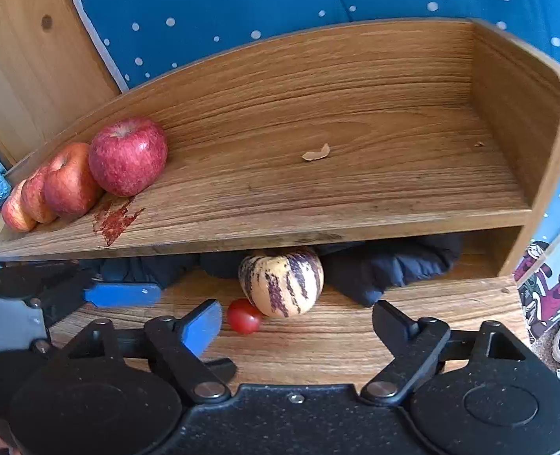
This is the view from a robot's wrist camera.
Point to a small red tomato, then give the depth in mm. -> [244, 320], 182 millimetres
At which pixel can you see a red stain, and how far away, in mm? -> [114, 216], 215 millimetres
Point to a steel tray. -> The camera can't see the steel tray from here.
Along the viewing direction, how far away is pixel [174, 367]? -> 63 millimetres
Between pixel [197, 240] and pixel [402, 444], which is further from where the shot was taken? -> Pixel [197, 240]
